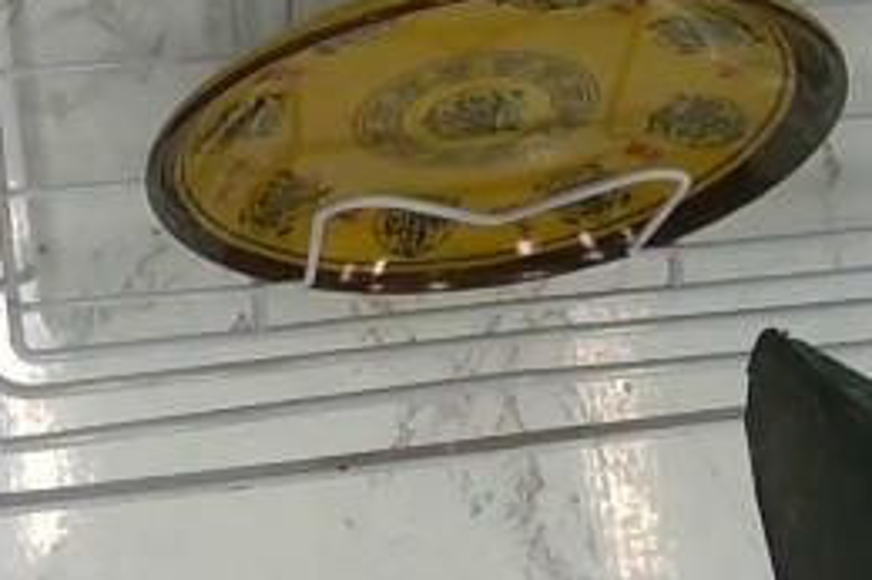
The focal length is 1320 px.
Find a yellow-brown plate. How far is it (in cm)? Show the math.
Position in the image: (498, 119)
Opposite edges: (144, 184), (842, 68)
Span in the image = √((842 − 144)² + (184 − 68)²) = 708 px
Physical span ≈ 14.6 cm
Distance = focal length × physical span / span in the image = 1320 × 14.6 / 708 = 27.2 cm
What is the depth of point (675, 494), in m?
0.375
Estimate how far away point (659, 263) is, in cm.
37.1
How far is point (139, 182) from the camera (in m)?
0.357
